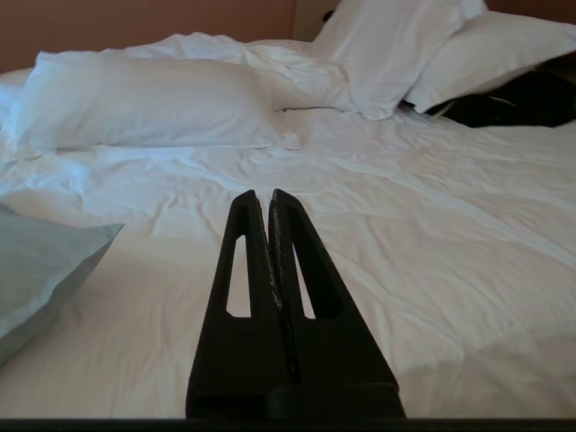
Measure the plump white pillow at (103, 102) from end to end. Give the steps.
Physical size ~ 73.0 cm
Endpoints: (14, 106), (269, 97)
Size in the image = sqrt((269 - 14)**2 + (106 - 97)**2) = 255 px
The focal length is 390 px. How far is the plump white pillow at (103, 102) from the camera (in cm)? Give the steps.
Distance = focal length * physical size / size in the image = 390 * 73.0 / 255 = 111.6 cm
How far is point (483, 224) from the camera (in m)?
0.661
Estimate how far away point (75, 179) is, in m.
0.908
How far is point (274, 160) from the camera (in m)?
0.966
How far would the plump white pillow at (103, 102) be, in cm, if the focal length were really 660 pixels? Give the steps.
Distance = focal length * physical size / size in the image = 660 * 73.0 / 255 = 188.9 cm
